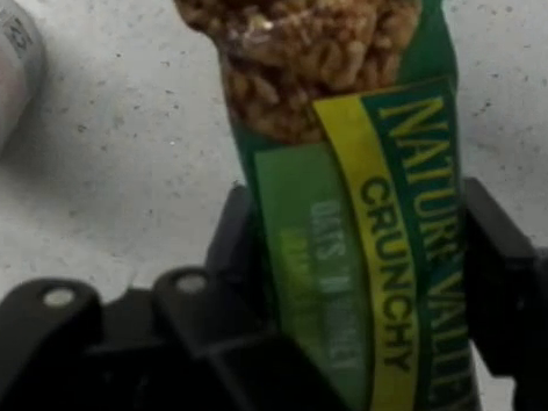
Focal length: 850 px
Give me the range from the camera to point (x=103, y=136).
Roughly 32.9cm from the viewpoint.

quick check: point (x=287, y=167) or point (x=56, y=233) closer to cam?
Should be point (x=287, y=167).

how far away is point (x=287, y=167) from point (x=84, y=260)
Roughly 22.7cm.

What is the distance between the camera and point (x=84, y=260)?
I'd estimate 35.4cm.

